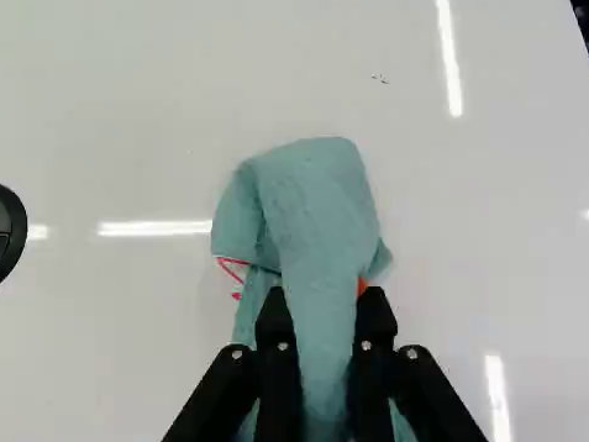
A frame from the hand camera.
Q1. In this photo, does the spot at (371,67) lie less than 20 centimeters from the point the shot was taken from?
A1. No

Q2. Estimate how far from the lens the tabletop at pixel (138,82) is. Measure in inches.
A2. 9.4 inches

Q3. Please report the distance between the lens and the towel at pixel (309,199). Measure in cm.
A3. 17.1 centimeters

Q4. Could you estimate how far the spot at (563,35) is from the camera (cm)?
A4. 23.7 centimeters

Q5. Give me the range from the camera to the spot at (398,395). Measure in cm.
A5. 11.8 centimeters

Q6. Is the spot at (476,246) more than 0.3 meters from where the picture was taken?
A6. No

